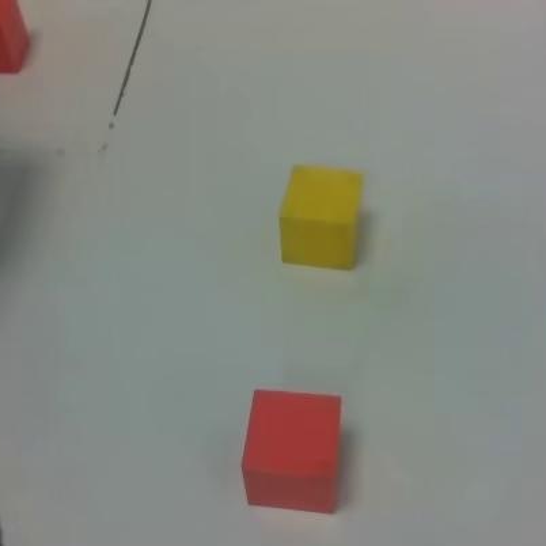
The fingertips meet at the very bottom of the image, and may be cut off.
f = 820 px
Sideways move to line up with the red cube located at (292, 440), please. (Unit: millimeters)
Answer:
11 mm right
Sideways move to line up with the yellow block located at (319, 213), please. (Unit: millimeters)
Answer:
30 mm right
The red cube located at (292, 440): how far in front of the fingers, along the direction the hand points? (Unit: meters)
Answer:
0.215 m
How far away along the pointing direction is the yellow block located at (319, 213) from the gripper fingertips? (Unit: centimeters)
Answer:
33.3 cm
